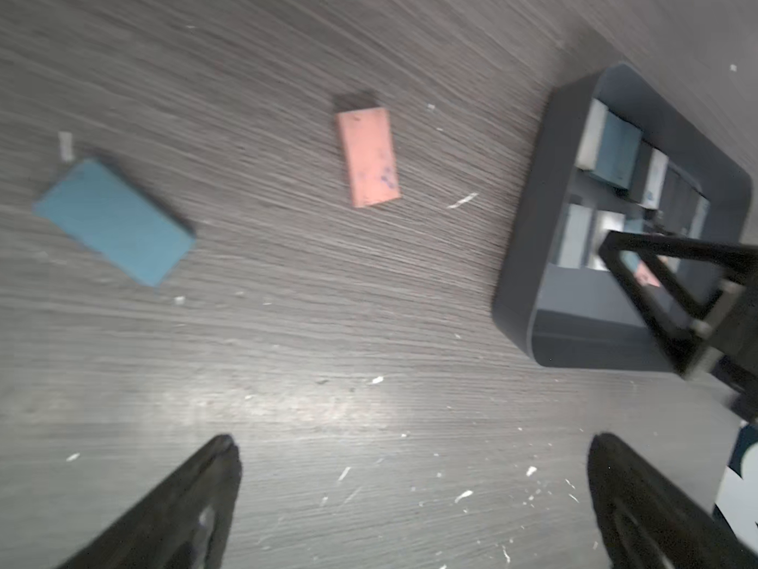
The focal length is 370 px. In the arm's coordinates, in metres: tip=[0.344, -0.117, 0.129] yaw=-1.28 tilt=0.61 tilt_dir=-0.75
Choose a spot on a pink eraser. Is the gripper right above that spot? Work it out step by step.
Pink eraser: pixel (367, 157)
Where the gripper would land: (295, 320)
Gap right in the picture ≈ 0.038 m
Gap up in the picture ≈ 0.078 m
Picture right, in the arm's axes = (cos(yaw), sin(yaw)) = (cos(-1.28), sin(-1.28)) = (0.287, -0.958)
Picture up, in the arm's axes = (-sin(yaw), cos(yaw)) = (0.958, 0.287)
Move = gap right × picture right + gap up × picture up = 0.038 × (0.287, -0.958) + 0.078 × (0.958, 0.287) = (0.086, -0.014) m
New position = tip + move = (0.344, -0.117) + (0.086, -0.014) = (0.430, -0.131) m
Distance to move = √(0.086² + (-0.014)²) = 0.087 m
Lined up (within 0.02 m)? 0.087 ≥ 0.02, so no
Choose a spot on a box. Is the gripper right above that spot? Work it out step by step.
Box: pixel (537, 209)
Where the gripper would land: (295, 320)
Gap right in the picture ≈ 0.153 m
Gap up in the picture ≈ 0.050 m
Picture right, in the arm's axes = (cos(yaw), sin(yaw)) = (cos(-1.28), sin(-1.28)) = (0.287, -0.958)
Picture up, in the arm's axes = (-sin(yaw), cos(yaw)) = (0.958, 0.287)
Move = gap right × picture right + gap up × picture up = 0.153 × (0.287, -0.958) + 0.050 × (0.958, 0.287) = (0.092, -0.132) m
New position = tip + move = (0.344, -0.117) + (0.092, -0.132) = (0.436, -0.249) m
Distance to move = √(0.092² + (-0.132)²) = 0.161 m
Lined up (within 0.02 m)? 0.161 ≥ 0.02, so no
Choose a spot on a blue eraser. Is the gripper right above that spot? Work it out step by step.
Blue eraser: pixel (115, 220)
Where the gripper would land: (295, 320)
Gap right in the picture ≈ -0.067 m
Gap up in the picture ≈ 0.054 m
Picture right, in the arm's axes = (cos(yaw), sin(yaw)) = (cos(-1.28), sin(-1.28)) = (0.287, -0.958)
Picture up, in the arm's axes = (-sin(yaw), cos(yaw)) = (0.958, 0.287)
Move = gap right × picture right + gap up × picture up = -0.067 × (0.287, -0.958) + 0.054 × (0.958, 0.287) = (0.033, 0.080) m
New position = tip + move = (0.344, -0.117) + (0.033, 0.080) = (0.377, -0.037) m
Distance to move = √(0.033² + 0.080²) = 0.087 m
Lined up (within 0.02 m)? 0.087 ≥ 0.02, so no
